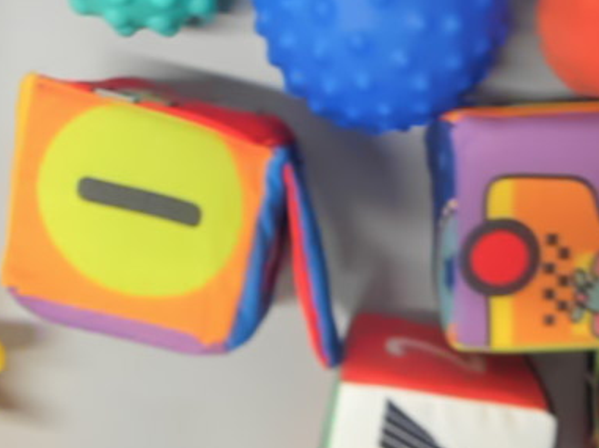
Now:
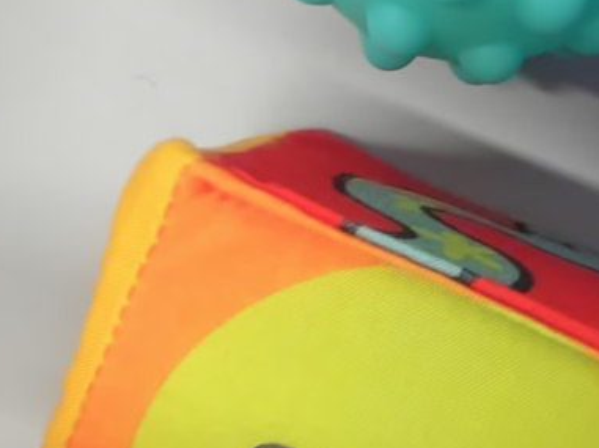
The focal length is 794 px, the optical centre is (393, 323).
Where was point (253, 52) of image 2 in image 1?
[87, 46]
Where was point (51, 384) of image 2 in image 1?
hidden
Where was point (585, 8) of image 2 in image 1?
out of view
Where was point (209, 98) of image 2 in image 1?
[72, 72]
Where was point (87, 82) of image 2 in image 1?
[13, 76]
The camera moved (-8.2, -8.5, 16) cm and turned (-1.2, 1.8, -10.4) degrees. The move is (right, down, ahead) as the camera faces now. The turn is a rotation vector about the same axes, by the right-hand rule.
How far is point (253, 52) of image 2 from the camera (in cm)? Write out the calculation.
In image 1: (87, 46)
Lens distortion: small
Without the rotation = (87, 46) rotated by (1.2, -1.8, 10.4) degrees = (113, -30)
Disparity in x = 113 − 253 = -140 px
Pixels from centre = 113 − 393 = -280 px
Depth = (focal length × move right − pixels from centre × move ahead) ÷ disparity = (794 × (-8.2) − (-280) × 16) ÷ (-140) = (-6510.8 − (-4480)) ÷ (-140) = -2030.8 ÷ (-140) = 14.5 cm
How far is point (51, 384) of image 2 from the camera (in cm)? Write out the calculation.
In image 1: hidden, so can't triangulate
Depth ≈ 17.0 cm
